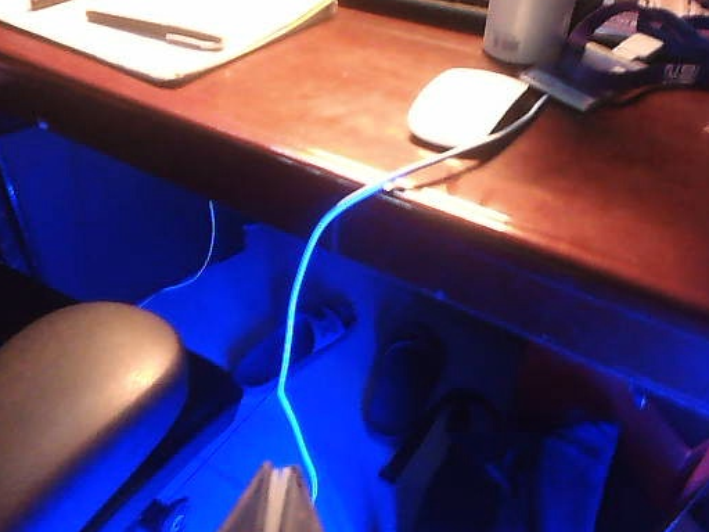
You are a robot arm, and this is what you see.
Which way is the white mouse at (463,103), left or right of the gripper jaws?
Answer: right
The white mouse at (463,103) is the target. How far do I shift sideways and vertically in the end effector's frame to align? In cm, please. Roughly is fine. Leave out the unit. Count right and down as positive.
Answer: [9, 6]
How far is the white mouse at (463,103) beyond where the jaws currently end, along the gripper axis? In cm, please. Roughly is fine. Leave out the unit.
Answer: 36
